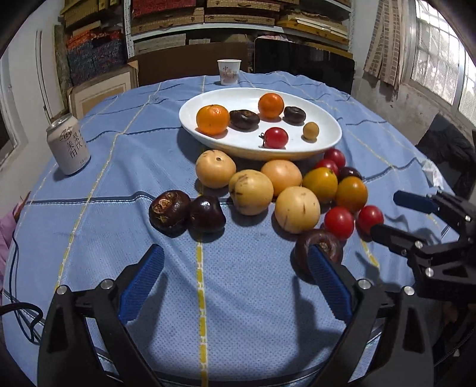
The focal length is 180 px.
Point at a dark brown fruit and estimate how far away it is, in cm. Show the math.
Pixel: (207, 218)
Endpoints: (207, 195), (207, 232)
Size in the image = 232 − 195 = 37 px
True size ≈ 3.0 cm
Distance = focal length × true size ÷ size in the image = 180 × 3.0 ÷ 37 = 14.6 cm
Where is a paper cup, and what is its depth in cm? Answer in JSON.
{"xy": [228, 67], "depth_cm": 44.3}
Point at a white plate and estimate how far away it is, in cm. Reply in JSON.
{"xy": [228, 98], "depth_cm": 33.1}
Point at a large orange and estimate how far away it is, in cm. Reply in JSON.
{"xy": [212, 117], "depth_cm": 22.4}
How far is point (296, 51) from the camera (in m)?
1.022
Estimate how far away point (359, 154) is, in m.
0.254
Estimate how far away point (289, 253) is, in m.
0.143
